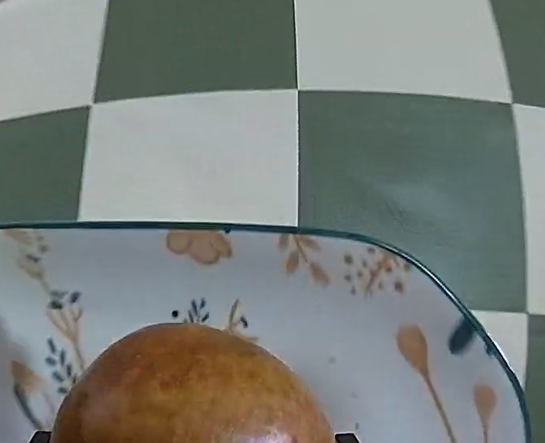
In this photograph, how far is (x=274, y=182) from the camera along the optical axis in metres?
0.168

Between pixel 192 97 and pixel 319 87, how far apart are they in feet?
0.156

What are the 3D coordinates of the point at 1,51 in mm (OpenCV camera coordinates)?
(-125, -89, 199)

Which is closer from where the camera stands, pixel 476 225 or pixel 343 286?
pixel 343 286

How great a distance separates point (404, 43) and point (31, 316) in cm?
17.4

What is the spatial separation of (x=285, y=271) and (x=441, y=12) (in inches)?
4.99

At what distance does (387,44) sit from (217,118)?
0.072m

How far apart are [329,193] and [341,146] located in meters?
0.018

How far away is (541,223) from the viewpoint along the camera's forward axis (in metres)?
0.155

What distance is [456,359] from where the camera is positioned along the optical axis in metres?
0.126

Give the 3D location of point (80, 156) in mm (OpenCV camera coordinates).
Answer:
(-74, -27, 180)

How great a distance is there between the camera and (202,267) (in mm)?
143

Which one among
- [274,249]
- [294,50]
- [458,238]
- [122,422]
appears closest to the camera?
[122,422]

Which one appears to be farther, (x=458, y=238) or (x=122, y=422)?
(x=458, y=238)

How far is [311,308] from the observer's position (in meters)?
0.142

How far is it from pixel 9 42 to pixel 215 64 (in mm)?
107

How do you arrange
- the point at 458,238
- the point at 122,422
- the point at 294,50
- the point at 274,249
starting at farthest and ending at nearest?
the point at 294,50, the point at 458,238, the point at 274,249, the point at 122,422

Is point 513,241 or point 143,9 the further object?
point 143,9

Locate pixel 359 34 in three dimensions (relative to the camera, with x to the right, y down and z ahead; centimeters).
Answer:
(3.5, -7.4, 17.8)

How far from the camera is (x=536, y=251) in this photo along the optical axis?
6.04 inches

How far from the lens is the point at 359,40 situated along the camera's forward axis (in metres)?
0.177

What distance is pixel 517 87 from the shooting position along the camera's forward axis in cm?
16.7

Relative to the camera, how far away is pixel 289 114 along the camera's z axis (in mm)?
173
